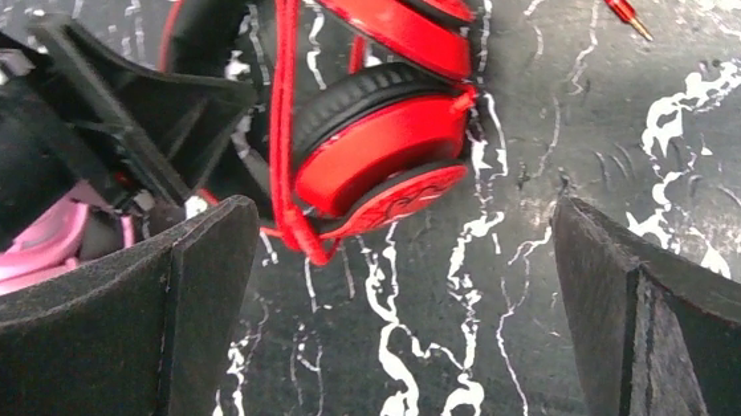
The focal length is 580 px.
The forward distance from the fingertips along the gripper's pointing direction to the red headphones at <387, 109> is 0.082 meters.
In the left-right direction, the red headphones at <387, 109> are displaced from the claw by 0.009 meters left.
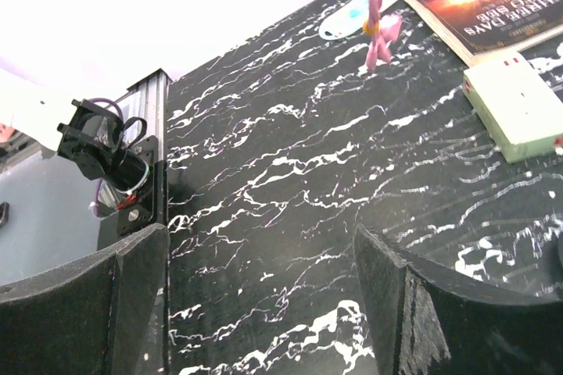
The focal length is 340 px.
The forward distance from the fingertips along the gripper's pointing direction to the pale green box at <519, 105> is 0.182 meters.
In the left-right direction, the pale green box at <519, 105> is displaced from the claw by 0.242 meters right.
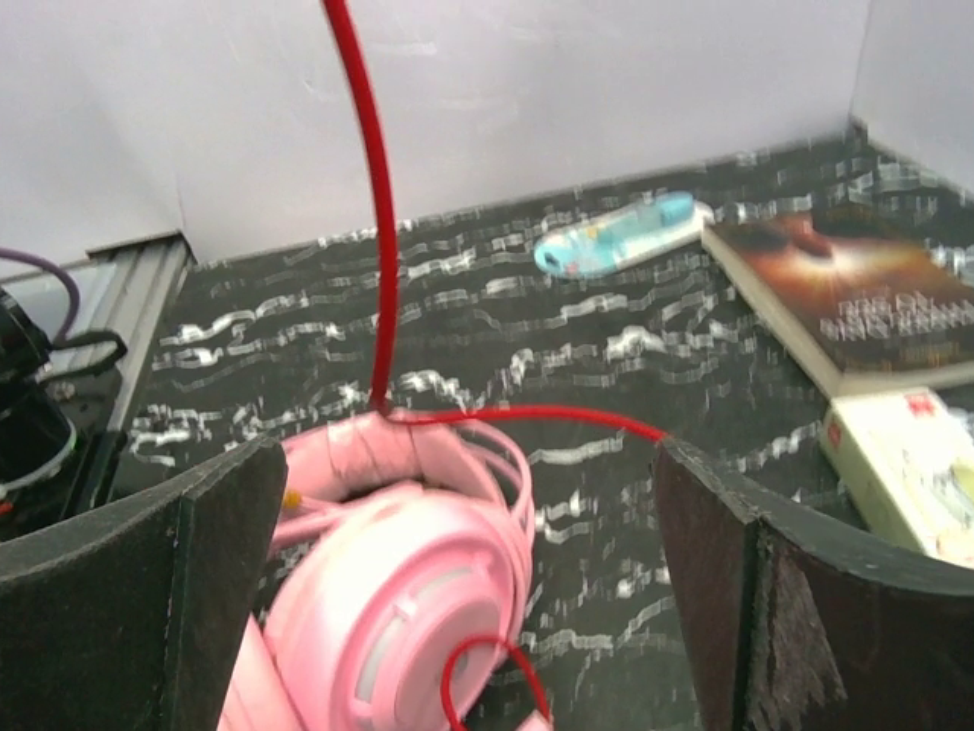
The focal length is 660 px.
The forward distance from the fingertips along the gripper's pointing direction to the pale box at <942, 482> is 0.072 meters.
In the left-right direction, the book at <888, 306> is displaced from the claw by 0.277 meters right.
